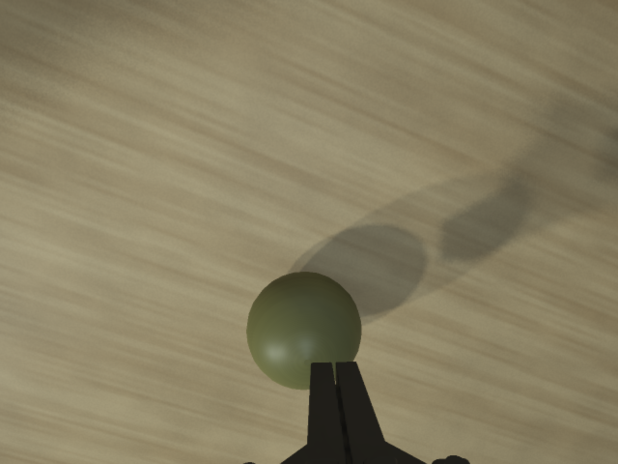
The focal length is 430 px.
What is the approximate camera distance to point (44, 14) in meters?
0.14

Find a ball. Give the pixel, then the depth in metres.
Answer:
(302, 327), 0.140 metres

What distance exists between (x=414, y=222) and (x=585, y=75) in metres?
0.08

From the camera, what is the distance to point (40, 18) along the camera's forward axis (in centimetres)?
14.5

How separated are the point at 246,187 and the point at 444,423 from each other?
14.5 cm

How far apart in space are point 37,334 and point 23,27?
11.8 centimetres

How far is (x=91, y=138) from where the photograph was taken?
0.16m

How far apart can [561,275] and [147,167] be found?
0.578ft

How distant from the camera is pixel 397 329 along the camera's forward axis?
0.616 feet

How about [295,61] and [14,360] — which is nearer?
[295,61]

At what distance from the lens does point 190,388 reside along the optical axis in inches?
7.49

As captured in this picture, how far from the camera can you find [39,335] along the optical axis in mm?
179

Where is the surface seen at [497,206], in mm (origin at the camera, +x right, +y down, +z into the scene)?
(76, -10, 174)

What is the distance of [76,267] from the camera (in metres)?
0.17

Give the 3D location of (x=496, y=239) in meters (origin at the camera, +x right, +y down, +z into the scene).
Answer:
(0.078, 0.003, 0.178)

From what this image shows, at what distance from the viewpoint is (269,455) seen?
20.4cm
